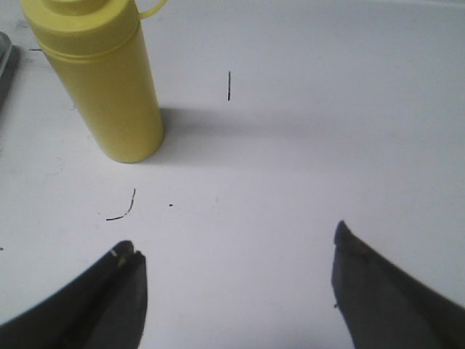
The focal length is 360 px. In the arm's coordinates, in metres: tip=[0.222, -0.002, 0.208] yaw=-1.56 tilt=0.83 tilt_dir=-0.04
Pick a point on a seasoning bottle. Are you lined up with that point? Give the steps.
Seasoning bottle: at (102, 83)
Spot straight below the gripper: (228, 317)
Error right in the picture: about -0.082 m
Error up in the picture: about 0.129 m
Picture right, in the arm's axes = (cos(yaw), sin(yaw)) = (cos(-1.56), sin(-1.56)) = (0.011, -1.000)
Picture up, in the arm's axes = (-sin(yaw), cos(yaw)) = (1.000, 0.011)
Move = error right * picture right + error up * picture up = -0.082 * (0.011, -1.000) + 0.129 * (1.000, 0.011) = (0.128, 0.083) m
Goal = tip + move = (0.222, -0.002) + (0.128, 0.083) = (0.350, 0.081) m
Distance to move = sqrt(0.128^2 + 0.083^2) = 0.153 m
Lined up (within 0.02 m)? 0.153 >= 0.02, so no
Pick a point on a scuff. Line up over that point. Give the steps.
Scuff: at (131, 204)
Spot straight below the gripper: (228, 317)
Error right in the picture: about -0.088 m
Error up in the picture: about 0.096 m
Picture right, in the arm's axes = (cos(yaw), sin(yaw)) = (cos(-1.56), sin(-1.56)) = (0.011, -1.000)
Picture up, in the arm's axes = (-sin(yaw), cos(yaw)) = (1.000, 0.011)
Move = error right * picture right + error up * picture up = -0.088 * (0.011, -1.000) + 0.096 * (1.000, 0.011) = (0.095, 0.089) m
Goal = tip + move = (0.222, -0.002) + (0.095, 0.089) = (0.317, 0.087) m
Distance to move = sqrt(0.095^2 + 0.089^2) = 0.130 m
Lined up before the move (within 0.02 m)? 0.130 >= 0.02, so no
